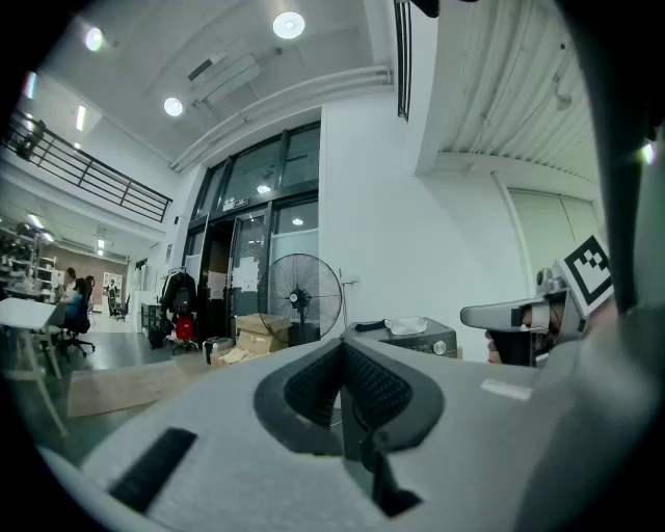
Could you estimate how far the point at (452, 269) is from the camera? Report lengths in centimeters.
About 131.3 centimeters from the camera.
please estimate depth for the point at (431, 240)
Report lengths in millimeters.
Depth: 1404 millimeters.
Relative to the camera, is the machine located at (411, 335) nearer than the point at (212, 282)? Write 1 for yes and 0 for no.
1
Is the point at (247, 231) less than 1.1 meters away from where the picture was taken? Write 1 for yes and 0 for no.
0
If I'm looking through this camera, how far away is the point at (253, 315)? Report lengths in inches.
It's roughly 66.2 inches from the lens.
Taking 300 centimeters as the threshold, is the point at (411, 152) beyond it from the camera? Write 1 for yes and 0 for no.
0
